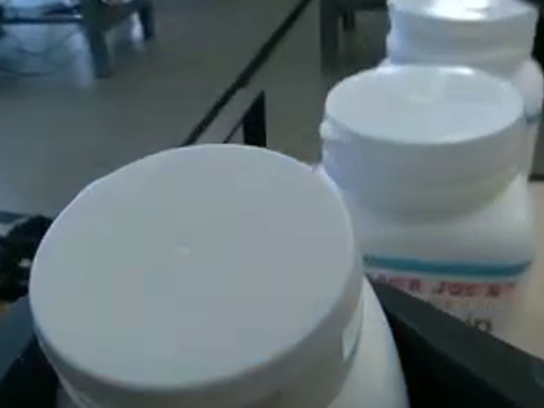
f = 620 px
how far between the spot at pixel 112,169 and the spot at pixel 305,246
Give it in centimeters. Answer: Straight-line distance, the spot at pixel 112,169 to the spot at pixel 305,246: 227.2 cm.
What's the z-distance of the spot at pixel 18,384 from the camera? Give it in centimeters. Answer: The camera is separated from the spot at pixel 18,384 by 6.9 cm.
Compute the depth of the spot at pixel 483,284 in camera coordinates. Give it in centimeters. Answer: Measured from the camera, the spot at pixel 483,284 is 13.4 cm away.
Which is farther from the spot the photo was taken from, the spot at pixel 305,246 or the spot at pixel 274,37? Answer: As for the spot at pixel 305,246 and the spot at pixel 274,37, the farther away is the spot at pixel 274,37.
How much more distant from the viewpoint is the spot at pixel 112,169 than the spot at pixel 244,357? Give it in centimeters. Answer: The spot at pixel 112,169 sits deeper in the scene than the spot at pixel 244,357, by 219.6 cm.
